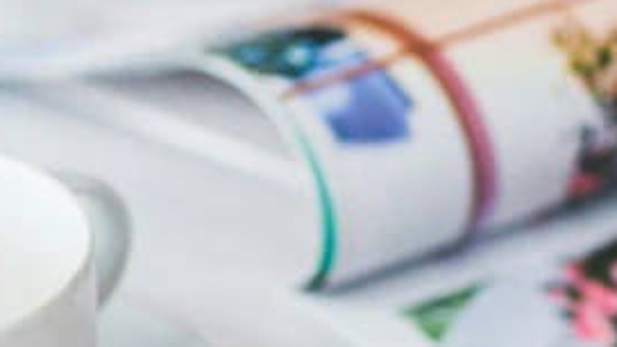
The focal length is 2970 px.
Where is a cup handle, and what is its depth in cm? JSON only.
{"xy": [103, 230], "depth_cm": 61.6}
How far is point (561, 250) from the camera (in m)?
0.706
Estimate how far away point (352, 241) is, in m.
0.675
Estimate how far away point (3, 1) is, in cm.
79.3
